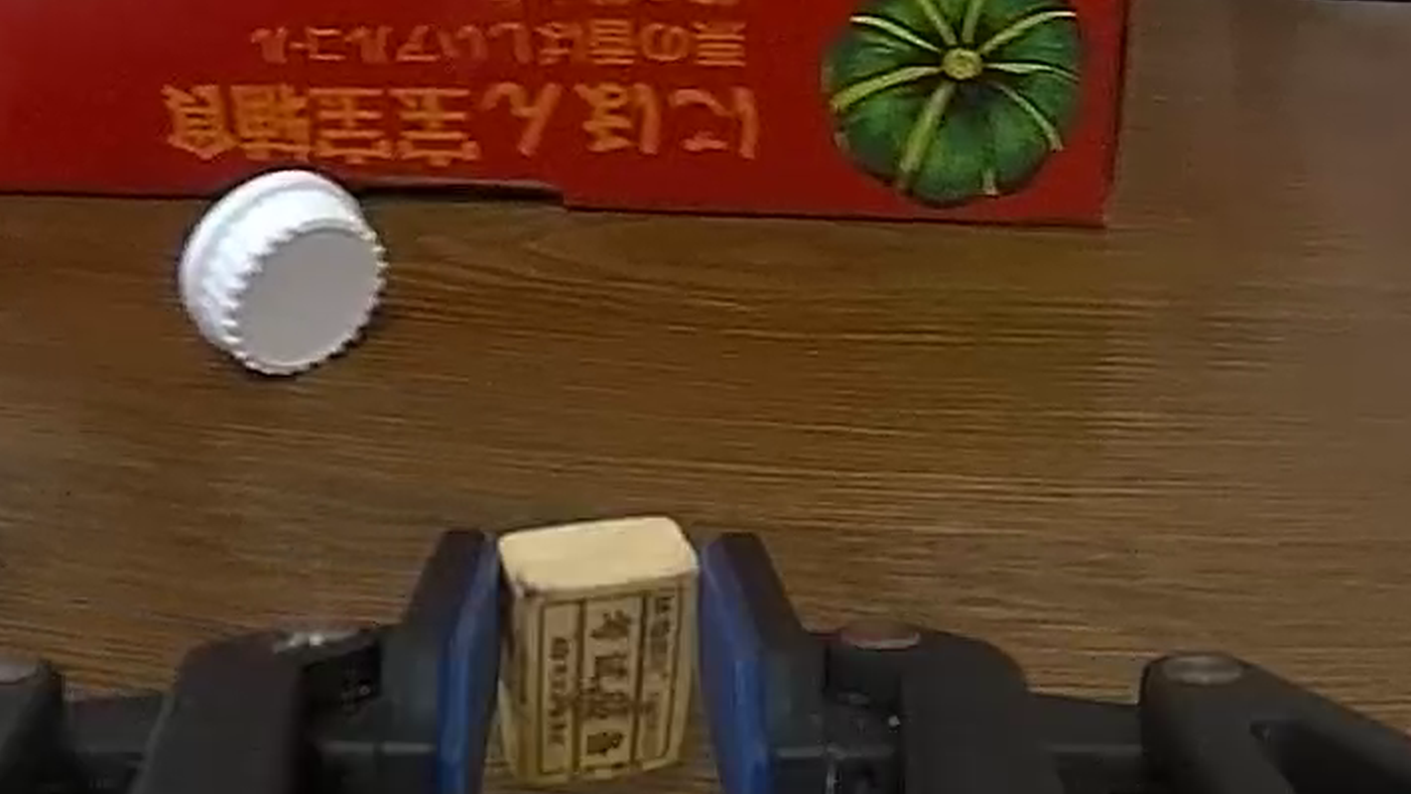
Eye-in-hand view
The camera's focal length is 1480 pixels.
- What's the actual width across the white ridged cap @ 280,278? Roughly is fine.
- About 4 cm
